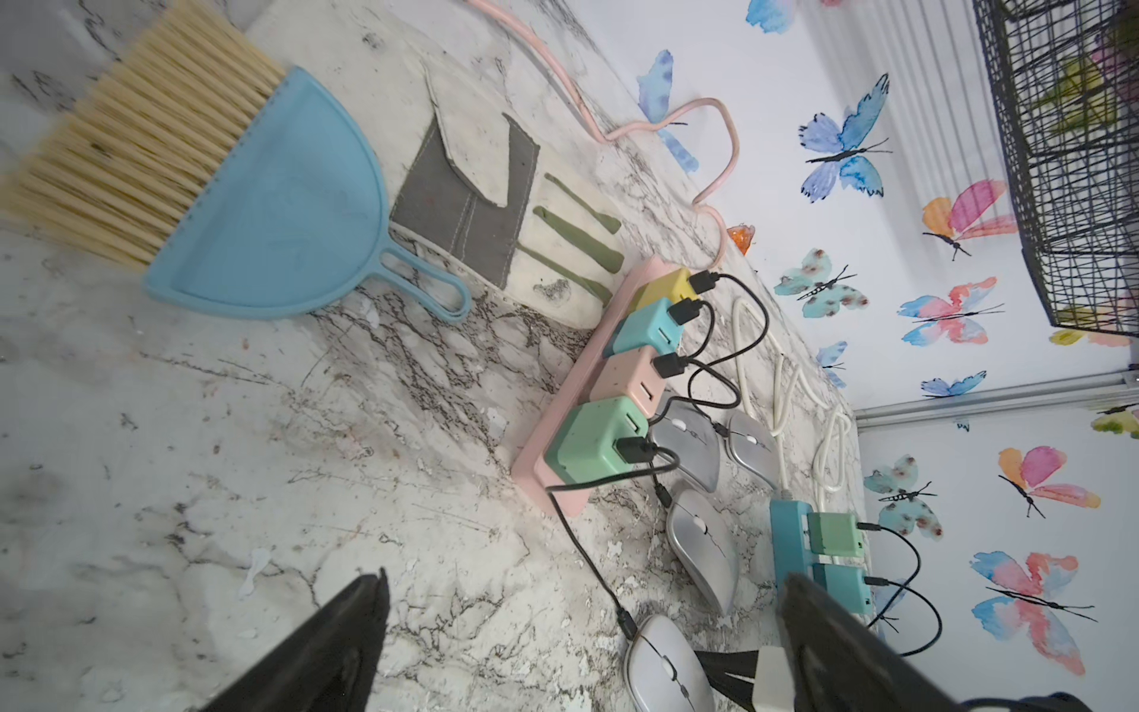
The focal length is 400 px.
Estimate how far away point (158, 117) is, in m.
0.154
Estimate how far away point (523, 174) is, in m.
0.293
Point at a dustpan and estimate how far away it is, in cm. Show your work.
Position in the image: (271, 209)
Endpoints: (200, 310), (322, 85)
Apparent size = sqrt((322 - 200)^2 + (310 - 85)^2) = 256 px
Actual size: about 11.9 cm
Depth = focal length * actual size / apparent size = 400 * 11.9 / 256 = 18.6 cm
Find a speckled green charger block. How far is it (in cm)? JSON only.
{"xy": [595, 443], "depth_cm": 19.9}
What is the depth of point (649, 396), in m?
0.235
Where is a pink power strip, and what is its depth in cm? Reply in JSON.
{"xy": [557, 406], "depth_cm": 25.7}
